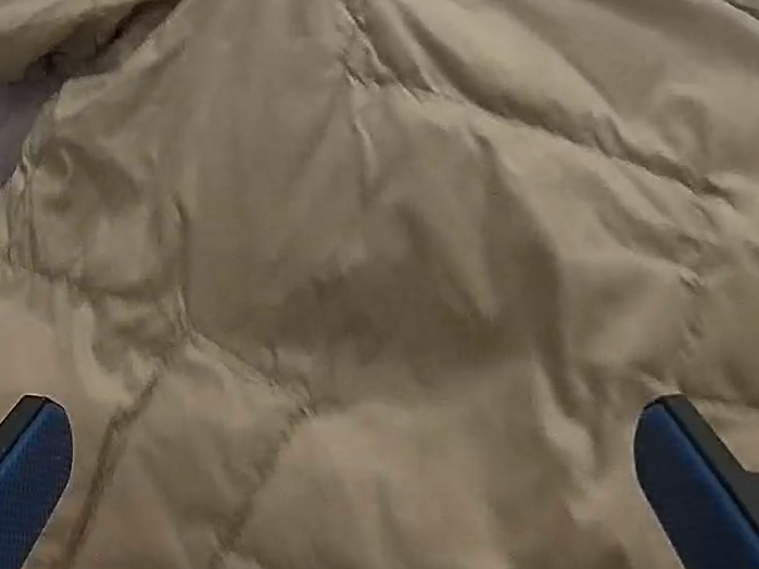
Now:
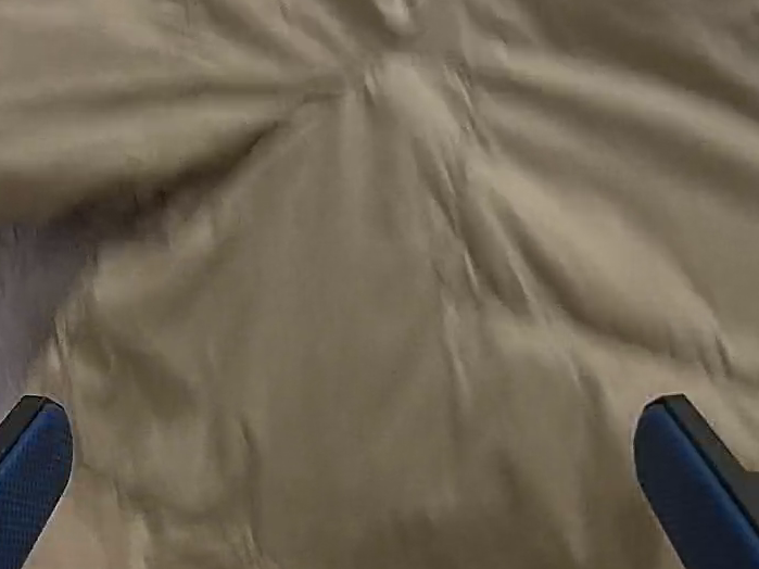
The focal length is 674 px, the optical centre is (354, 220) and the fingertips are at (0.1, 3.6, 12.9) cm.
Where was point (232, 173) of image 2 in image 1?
[175, 3]
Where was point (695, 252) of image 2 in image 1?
[586, 50]
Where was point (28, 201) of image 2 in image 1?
[2, 56]
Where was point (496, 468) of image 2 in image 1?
[399, 219]
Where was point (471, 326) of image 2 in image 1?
[375, 102]
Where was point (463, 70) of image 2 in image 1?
out of view
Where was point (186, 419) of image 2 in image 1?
[130, 207]
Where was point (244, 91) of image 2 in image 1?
out of view
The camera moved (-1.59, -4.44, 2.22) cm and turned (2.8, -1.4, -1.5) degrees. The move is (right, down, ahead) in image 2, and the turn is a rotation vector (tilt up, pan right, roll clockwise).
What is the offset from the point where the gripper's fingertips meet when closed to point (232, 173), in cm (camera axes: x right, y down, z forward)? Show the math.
In image 1: (175, 3)
Lens distortion: too large to triangulate
Depth: about 17.3 cm
Right of the camera = (x - centre x) * depth / focal length = (232 - 354) * 17.3 / 674 = -3.1 cm
Down from the camera = (y - centre y) * depth / focal length = (173 - 220) * 17.3 / 674 = -1.2 cm
Offset = (right, down, depth) - fingertips = (-3.1, -1.2, 17.3) - (0.1, 3.6, 12.9) = (-3.2, -4.8, 4.4) cm
Between the fingers? no
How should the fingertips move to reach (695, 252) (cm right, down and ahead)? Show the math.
In image 1: (586, 50)
Lens distortion: too large to triangulate
Depth: about 14.8 cm
Right of the camera: about 8.3 cm
Down from the camera: about 0.8 cm
Offset = (right, down, depth) - fingertips = (8.3, 0.8, 14.8) - (0.1, 3.6, 12.9) = (8.2, -2.8, 1.9) cm
Between the fingers? no
